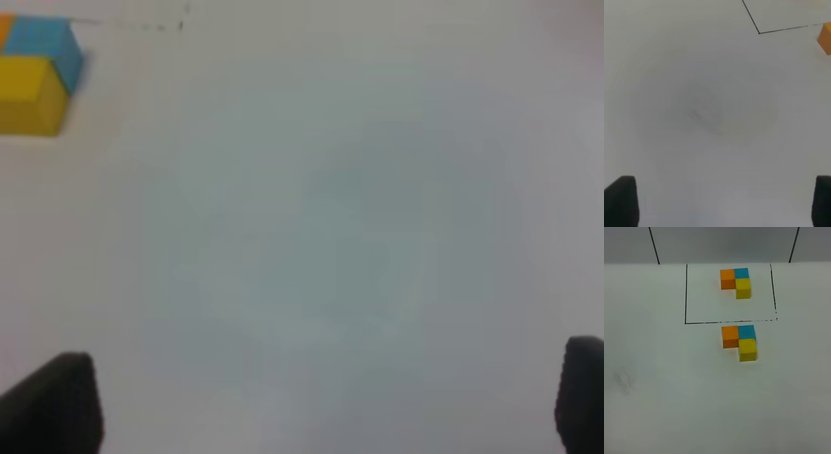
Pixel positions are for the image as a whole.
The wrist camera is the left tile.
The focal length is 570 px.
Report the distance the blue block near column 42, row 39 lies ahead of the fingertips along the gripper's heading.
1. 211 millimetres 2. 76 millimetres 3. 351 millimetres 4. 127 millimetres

3. 351 millimetres

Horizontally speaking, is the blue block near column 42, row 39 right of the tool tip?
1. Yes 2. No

2. No

